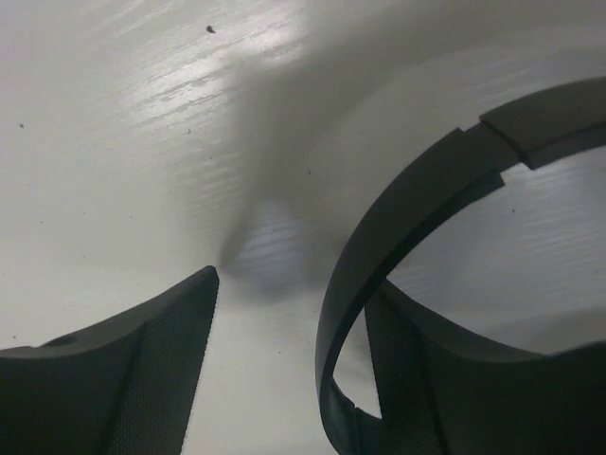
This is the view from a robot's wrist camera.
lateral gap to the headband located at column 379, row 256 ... 2.4 centimetres to the right
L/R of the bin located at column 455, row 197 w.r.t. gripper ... Not in the image
